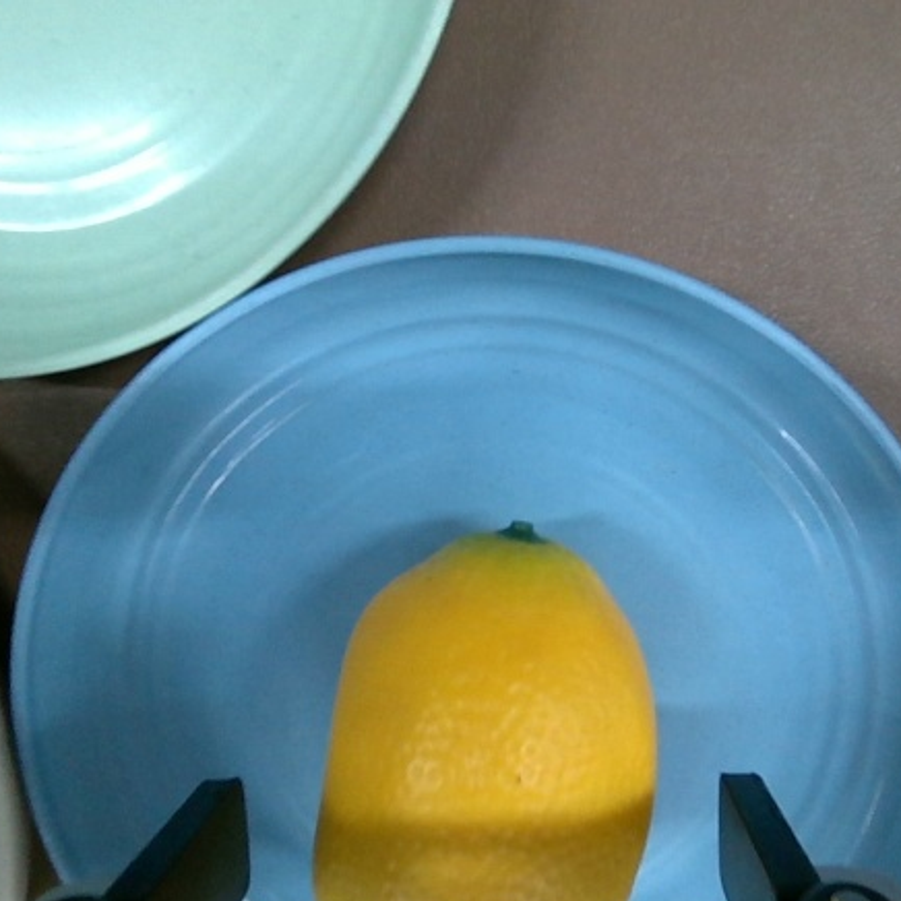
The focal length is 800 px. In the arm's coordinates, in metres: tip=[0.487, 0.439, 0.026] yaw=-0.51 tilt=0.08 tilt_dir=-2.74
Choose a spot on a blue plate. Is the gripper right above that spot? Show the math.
Blue plate: at (404, 397)
Going straight down, the gripper lands at: (483, 790)
Gap right in the image ~ -0.016 m
Gap up in the image ~ 0.079 m
Image right, in the arm's axes = (cos(yaw), sin(yaw)) = (cos(-0.51), sin(-0.51)) = (0.873, -0.488)
Image up, in the arm's axes = (-sin(yaw), cos(yaw)) = (0.488, 0.873)
Move = gap right * image right + gap up * image up = -0.016 * (0.873, -0.488) + 0.079 * (0.488, 0.873) = (0.025, 0.077) m
Target = tip + move = (0.487, 0.439) + (0.025, 0.077) = (0.512, 0.516) m
Distance to move = sqrt(0.025**2 + 0.077**2) = 0.081 m
Lined up (within 0.02 m)? 0.081 >= 0.02, so no
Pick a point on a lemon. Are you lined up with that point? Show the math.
Lemon: at (486, 804)
Going straight down, the gripper lands at: (483, 790)
Gap right in the image ~ 0.004 m
Gap up in the image ~ 0.021 m
Image right, in the arm's axes = (cos(yaw), sin(yaw)) = (cos(-0.51), sin(-0.51)) = (0.873, -0.488)
Image up, in the arm's axes = (-sin(yaw), cos(yaw)) = (0.488, 0.873)
Move = gap right * image right + gap up * image up = 0.004 * (0.873, -0.488) + 0.021 * (0.488, 0.873) = (0.014, 0.016) m
Target = tip + move = (0.487, 0.439) + (0.014, 0.016) = (0.501, 0.455) m
Distance to move = sqrt(0.014**2 + 0.016**2) = 0.021 m
Lined up (within 0.02 m)? 0.021 >= 0.02, so no
